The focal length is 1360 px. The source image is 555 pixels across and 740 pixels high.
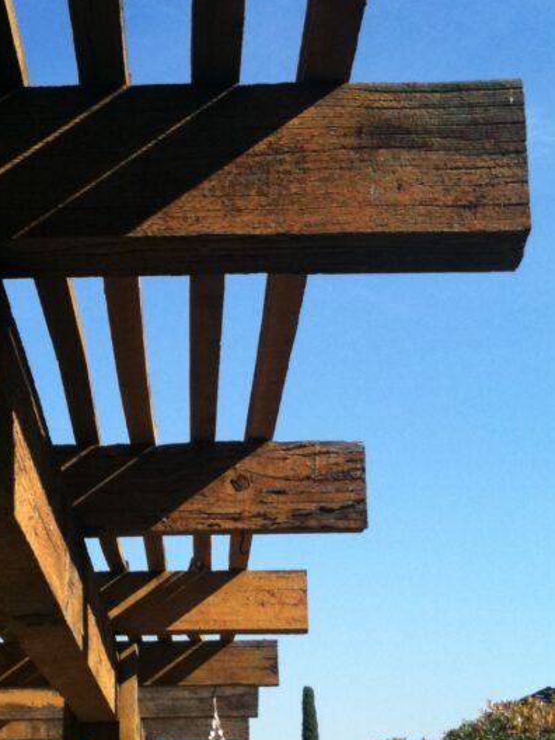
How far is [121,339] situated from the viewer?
3.14m

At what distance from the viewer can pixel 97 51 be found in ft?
7.01

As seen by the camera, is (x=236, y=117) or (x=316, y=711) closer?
(x=236, y=117)

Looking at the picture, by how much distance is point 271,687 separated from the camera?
752 centimetres

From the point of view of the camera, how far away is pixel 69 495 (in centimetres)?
392

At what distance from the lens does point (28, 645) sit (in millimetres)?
3890

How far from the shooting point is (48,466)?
3.30 meters

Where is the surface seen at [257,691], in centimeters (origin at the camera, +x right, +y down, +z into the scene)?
(-15, 232, 975)

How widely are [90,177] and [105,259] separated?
0.15m

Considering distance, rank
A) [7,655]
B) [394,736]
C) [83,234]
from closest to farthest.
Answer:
[83,234]
[7,655]
[394,736]

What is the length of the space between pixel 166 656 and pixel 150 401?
369 cm

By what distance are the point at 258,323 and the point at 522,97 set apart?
3.59 feet

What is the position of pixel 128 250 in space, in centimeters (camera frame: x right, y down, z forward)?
(-24, -19, 220)

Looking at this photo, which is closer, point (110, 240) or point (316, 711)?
point (110, 240)

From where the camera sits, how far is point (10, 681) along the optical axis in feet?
23.3

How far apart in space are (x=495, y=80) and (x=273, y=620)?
3.91 meters

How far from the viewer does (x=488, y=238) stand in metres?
2.13

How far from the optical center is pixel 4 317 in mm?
2456

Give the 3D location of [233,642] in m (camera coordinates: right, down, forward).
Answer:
(-0.24, 1.51, 7.50)

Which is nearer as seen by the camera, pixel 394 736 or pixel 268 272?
pixel 268 272

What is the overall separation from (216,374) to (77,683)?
1.66 m

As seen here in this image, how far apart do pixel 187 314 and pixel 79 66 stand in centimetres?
98

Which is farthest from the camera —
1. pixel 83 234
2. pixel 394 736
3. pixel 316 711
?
pixel 316 711
